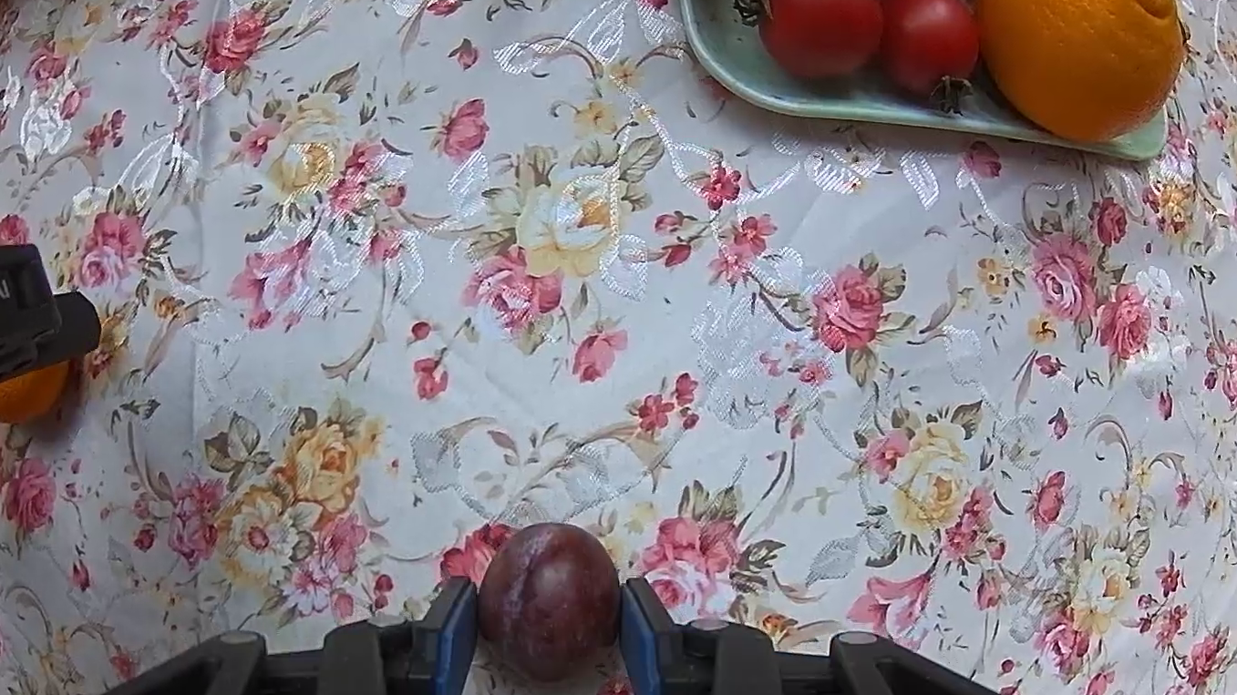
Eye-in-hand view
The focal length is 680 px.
<question>Which side of the floral cloth at column 388, row 170 do I nudge, right or left, so it ends up farther from the middle of the image?</question>
<answer>Right.</answer>
<question>Suppose you stand behind the camera facing the same way. Which shoulder, left or right, is the floral cloth at column 388, row 170 closer to?</question>
<answer>Left.</answer>
